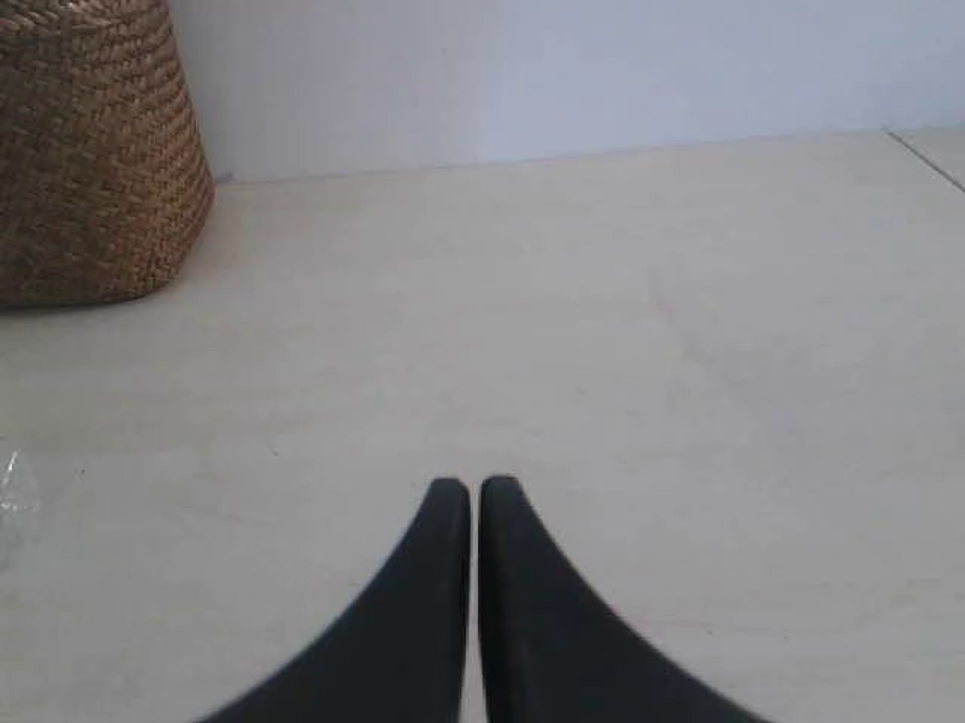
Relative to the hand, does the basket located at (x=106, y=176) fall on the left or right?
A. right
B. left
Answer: B
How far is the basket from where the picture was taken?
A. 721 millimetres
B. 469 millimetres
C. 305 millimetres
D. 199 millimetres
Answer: B
